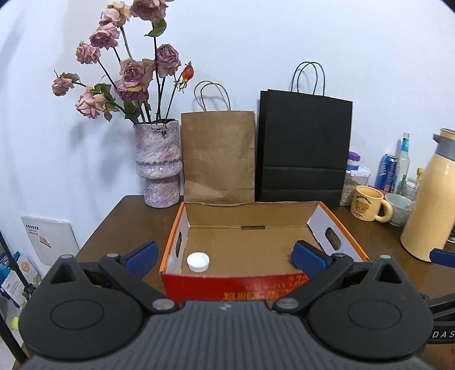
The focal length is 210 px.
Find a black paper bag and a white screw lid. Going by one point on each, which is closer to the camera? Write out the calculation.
Black paper bag: at (304, 131), depth ≈ 51.1 cm
White screw lid: at (198, 261), depth ≈ 36.9 cm
Depths: 36.9 < 51.1
Closer to the camera: white screw lid
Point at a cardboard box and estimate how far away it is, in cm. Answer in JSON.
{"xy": [248, 240], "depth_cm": 45.6}
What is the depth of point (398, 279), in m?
0.062
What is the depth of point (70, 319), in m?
0.041
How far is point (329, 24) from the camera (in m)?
0.467
